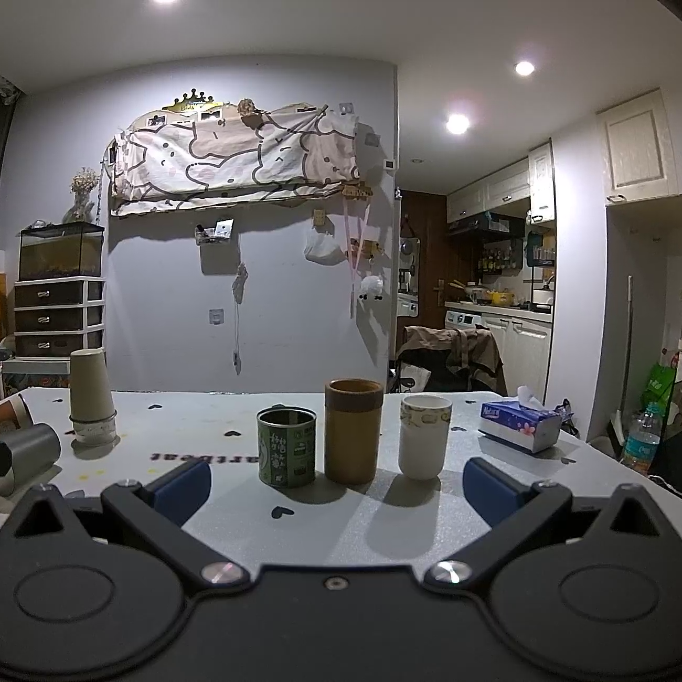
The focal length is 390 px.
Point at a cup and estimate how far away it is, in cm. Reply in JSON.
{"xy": [426, 415], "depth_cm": 44.7}
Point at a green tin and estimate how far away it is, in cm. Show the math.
Pixel: (286, 429)
Opposite edges: (258, 446), (315, 446)
Size in the image = 315 - 258 = 57 px
True size ≈ 6.7 cm
Distance = focal length * true size / size in the image = 390 * 6.7 / 57 = 45.8 cm
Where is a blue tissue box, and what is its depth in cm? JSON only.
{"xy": [528, 429], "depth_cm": 53.6}
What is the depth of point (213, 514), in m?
0.38
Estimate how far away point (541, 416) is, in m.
0.54
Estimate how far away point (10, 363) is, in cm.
100.5
